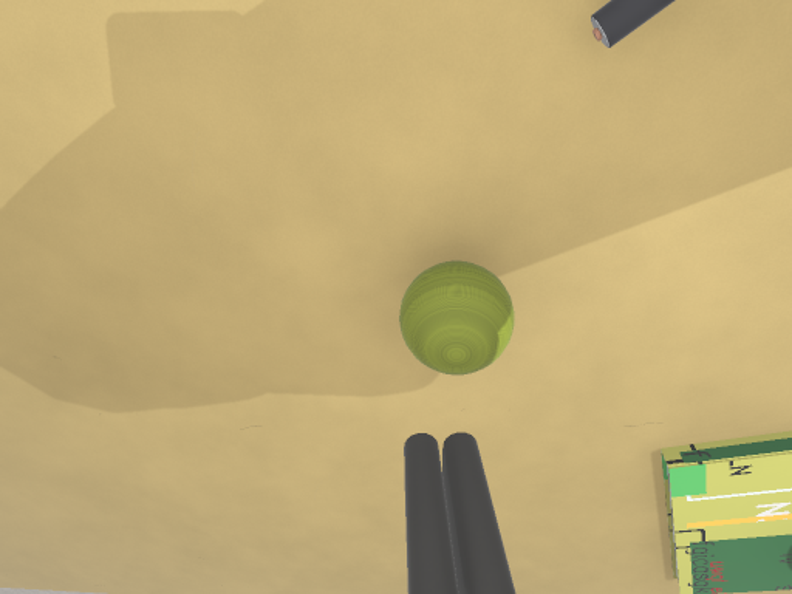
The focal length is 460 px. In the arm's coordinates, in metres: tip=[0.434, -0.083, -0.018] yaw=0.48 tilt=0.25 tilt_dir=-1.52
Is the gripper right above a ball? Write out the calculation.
Ball: pixel (457, 317)
Where the gripper would land: (442, 344)
Offset right in the picture ≈ 0.005 m
Offset up in the picture ≈ 0.009 m
Picture right, in the arm's axes = (cos(yaw), sin(yaw)) = (cos(0.48), sin(0.48)) = (0.887, 0.462)
Picture up, in the arm's axes = (-sin(yaw), cos(yaw)) = (-0.462, 0.887)
Move = offset right × picture right + offset up × picture up = 0.005 × (0.887, 0.462) + 0.009 × (-0.462, 0.887) = (0.000, 0.010) m
Goal = tip + move = (0.434, -0.083) + (0.000, 0.010) = (0.434, -0.073) m
Distance to move = √(0.000² + 0.010²) = 0.010 m
Lined up (within 0.02 m)? 0.010 < 0.02, so yes
